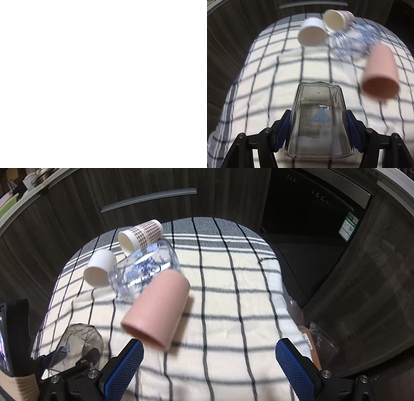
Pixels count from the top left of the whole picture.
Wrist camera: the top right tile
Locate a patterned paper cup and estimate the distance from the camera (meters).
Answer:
(337, 20), 0.214 meters

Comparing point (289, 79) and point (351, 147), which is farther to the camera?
point (289, 79)

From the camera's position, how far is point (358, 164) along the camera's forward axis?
0.11 m

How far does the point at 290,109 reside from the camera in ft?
0.55

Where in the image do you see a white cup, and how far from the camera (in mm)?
(312,32), 188 mm

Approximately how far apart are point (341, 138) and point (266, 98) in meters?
0.16

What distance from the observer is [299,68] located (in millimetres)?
206

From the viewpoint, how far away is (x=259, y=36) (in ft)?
0.98

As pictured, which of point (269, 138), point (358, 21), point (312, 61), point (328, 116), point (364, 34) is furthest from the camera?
point (358, 21)

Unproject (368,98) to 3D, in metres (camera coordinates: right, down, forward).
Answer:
(0.111, 0.027, 0.161)

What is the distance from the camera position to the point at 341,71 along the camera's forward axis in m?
0.19

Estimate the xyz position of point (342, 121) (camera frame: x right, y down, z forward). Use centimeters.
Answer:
(3.2, 3.9, 9.0)

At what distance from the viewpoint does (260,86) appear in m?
0.19

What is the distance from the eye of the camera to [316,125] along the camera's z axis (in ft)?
0.29

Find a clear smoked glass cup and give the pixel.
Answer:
[319, 121]

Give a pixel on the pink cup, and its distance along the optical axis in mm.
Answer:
(380, 73), 112 mm

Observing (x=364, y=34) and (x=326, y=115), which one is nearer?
(x=326, y=115)

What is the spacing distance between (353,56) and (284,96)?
17.8 cm

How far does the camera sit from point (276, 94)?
183mm

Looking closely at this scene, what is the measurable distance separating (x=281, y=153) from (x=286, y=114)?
0.316 feet

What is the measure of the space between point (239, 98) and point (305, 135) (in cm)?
19.9
